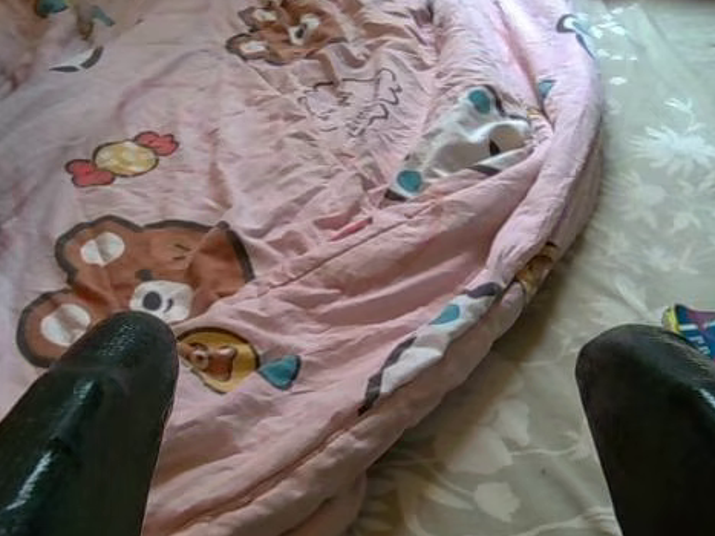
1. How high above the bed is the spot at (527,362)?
0.0 cm
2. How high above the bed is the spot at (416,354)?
6.1 cm
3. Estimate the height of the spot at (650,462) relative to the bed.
32.2 cm
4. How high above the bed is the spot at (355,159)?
0.0 cm
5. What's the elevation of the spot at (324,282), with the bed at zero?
3.4 cm
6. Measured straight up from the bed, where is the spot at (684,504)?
32.6 cm
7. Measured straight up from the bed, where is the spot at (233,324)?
4.6 cm
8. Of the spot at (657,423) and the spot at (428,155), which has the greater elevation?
the spot at (657,423)
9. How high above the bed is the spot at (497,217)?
4.3 cm
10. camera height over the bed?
39.5 cm
